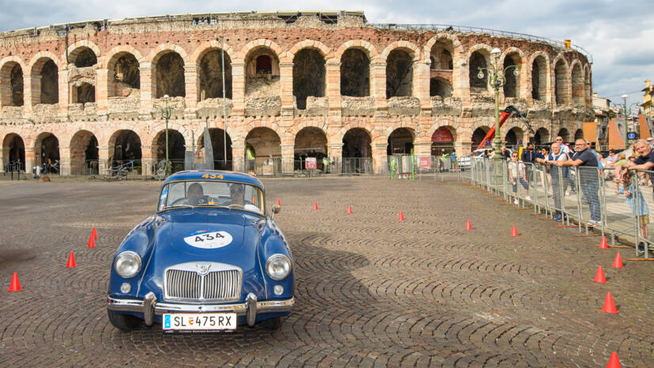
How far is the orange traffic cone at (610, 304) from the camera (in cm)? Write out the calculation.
Opposite edges: (609, 291), (609, 313)
Actual span ≈ 23.7 cm
Span in the image = 313 - 291 = 22 px
Focal length ≈ 450 px
Distance from the camera = focal length × actual span / span in the image = 450 × 23.7 / 22 = 484.8 cm
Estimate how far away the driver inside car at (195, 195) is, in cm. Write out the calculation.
Opposite edges: (196, 182), (196, 205)
Actual span ≈ 30.0 cm
Span in the image = 205 - 182 = 23 px
Distance from the camera = focal length × actual span / span in the image = 450 × 30.0 / 23 = 587.0 cm
